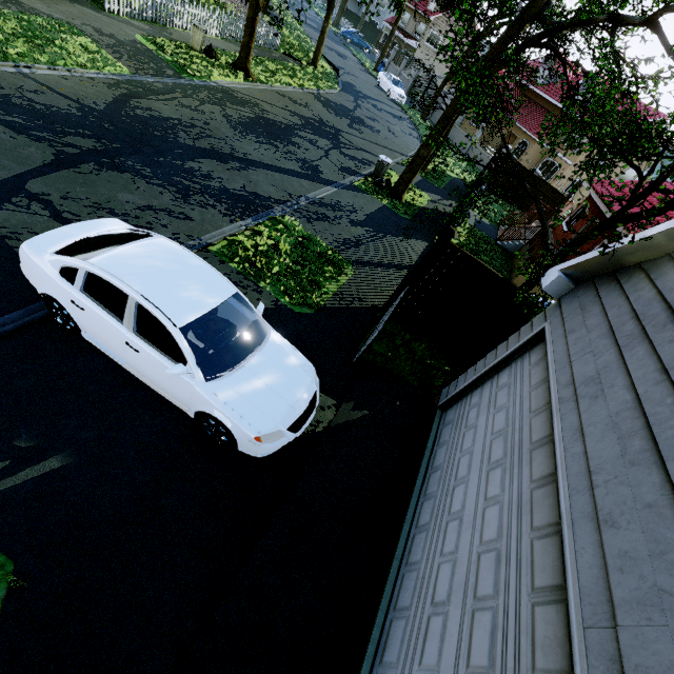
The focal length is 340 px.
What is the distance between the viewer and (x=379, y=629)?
12.4 ft

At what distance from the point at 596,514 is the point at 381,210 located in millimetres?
12374

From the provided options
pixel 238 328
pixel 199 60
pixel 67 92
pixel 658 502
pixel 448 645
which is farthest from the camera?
pixel 199 60

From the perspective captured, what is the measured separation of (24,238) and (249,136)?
8766 mm

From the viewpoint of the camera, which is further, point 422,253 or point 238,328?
point 422,253

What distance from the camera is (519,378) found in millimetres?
4824

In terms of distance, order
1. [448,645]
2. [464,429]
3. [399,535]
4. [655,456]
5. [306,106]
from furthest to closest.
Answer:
[306,106]
[464,429]
[399,535]
[448,645]
[655,456]

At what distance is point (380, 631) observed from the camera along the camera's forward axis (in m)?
3.77

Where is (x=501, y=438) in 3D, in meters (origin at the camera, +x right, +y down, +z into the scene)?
(2.07, 1.28, 4.24)

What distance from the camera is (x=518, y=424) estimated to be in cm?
412

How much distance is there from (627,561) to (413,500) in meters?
3.20

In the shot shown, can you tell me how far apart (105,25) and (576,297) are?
17640mm

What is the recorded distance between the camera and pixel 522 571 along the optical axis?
2.76 metres

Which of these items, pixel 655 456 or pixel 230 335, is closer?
pixel 655 456

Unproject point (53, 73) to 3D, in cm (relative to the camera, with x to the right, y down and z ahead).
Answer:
(-767, -713, 911)

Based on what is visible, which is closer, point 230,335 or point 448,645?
point 448,645

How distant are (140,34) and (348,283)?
1392cm

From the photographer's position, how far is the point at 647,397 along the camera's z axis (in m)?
2.68

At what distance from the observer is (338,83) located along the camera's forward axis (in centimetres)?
2473

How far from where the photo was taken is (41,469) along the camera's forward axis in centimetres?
382

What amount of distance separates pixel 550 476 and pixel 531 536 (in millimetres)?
584

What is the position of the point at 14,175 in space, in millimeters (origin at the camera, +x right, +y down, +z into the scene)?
(-6080, -3045, 6348)

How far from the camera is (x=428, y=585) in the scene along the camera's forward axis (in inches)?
143
